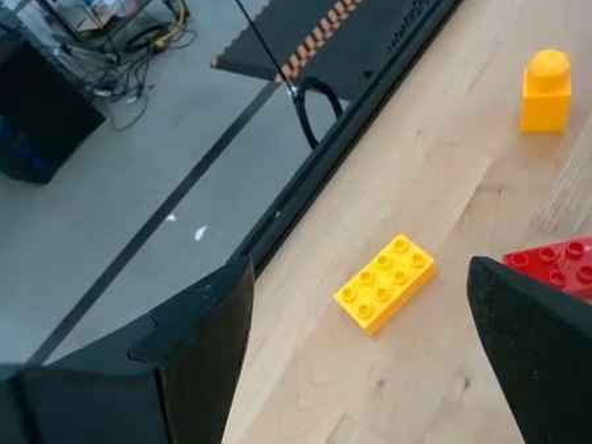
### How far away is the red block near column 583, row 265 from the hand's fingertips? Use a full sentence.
Measured at the fingertips, my distance to the red block near column 583, row 265 is 19.6 cm.

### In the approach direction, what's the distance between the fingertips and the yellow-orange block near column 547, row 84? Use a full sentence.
The approach-axis offset between the TCP and the yellow-orange block near column 547, row 84 is 20.8 cm.

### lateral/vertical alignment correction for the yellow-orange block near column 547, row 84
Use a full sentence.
To face the yellow-orange block near column 547, row 84 head-on, the hand should translate 14.5 cm right and 3.7 cm up.

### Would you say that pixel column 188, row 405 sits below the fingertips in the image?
Yes.

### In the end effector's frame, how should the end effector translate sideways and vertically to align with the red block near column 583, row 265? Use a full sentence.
Aligning the claw with the red block near column 583, row 265 in the gripper's own frame takes 14.1 cm right and 5.8 cm down.

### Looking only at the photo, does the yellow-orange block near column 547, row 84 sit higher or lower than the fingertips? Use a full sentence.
The yellow-orange block near column 547, row 84 is higher in the photo.

